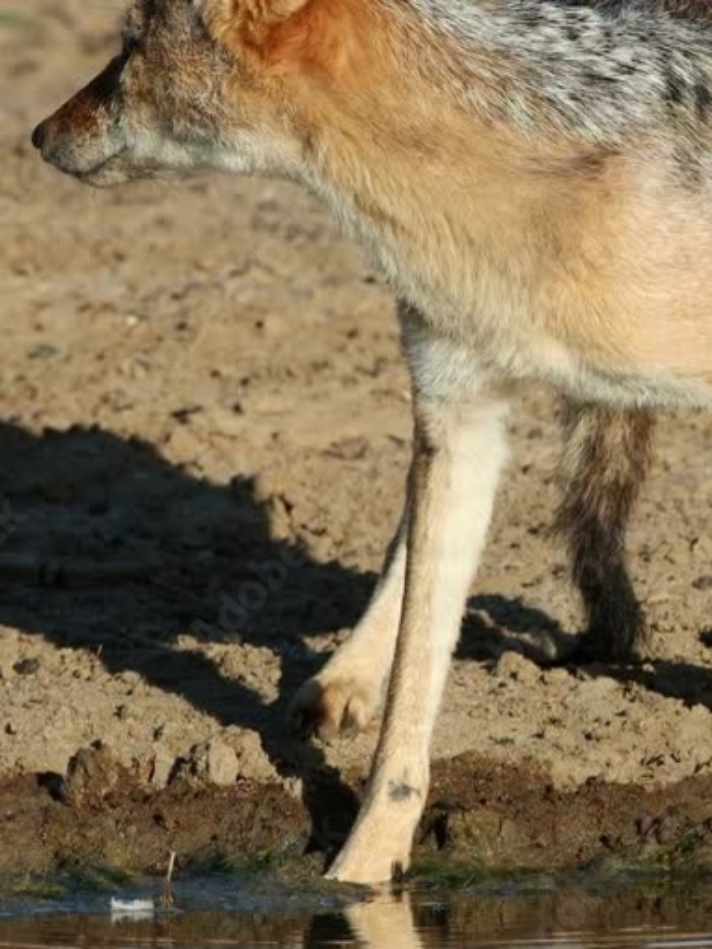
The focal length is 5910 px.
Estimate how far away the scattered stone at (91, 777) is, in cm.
1507.8
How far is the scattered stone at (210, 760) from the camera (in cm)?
1514.1
